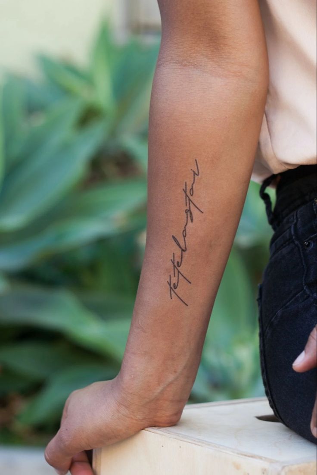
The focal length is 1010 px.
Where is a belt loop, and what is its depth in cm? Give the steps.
Pixel: (268, 200)
Edge pixels: (265, 178), (274, 229)
Span in pixels = √((274 − 265)² + (229 − 178)²) = 52 px
Actual span ≈ 4.2 cm
Distance = focal length × actual span ÷ span in pixels = 1010 × 4.2 ÷ 52 = 81.6 cm
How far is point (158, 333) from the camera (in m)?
0.734
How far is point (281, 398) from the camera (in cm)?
73.5
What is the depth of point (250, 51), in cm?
71.9
